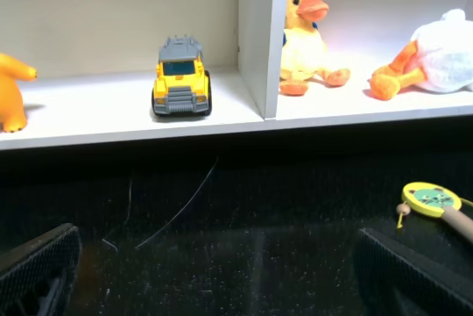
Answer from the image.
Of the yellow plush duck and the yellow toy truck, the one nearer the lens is the yellow toy truck.
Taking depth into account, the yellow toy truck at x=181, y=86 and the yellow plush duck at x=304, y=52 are 16 centimeters apart.
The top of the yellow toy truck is 17 centimeters above the tabletop.
